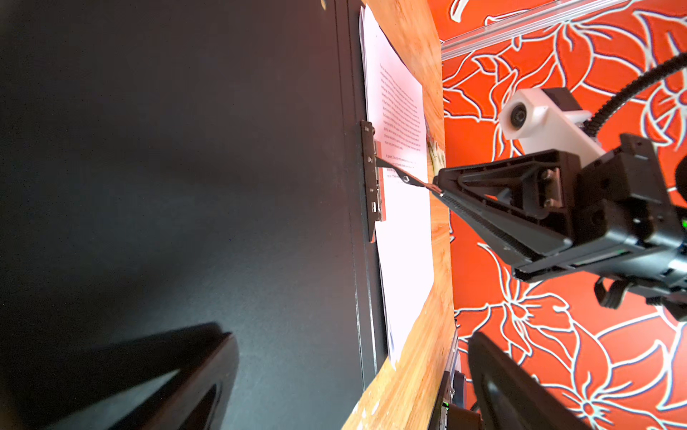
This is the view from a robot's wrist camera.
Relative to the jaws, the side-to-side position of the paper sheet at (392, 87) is 56mm right.
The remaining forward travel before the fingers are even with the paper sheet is 241mm.
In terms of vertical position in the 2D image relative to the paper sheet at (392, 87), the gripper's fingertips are further down.
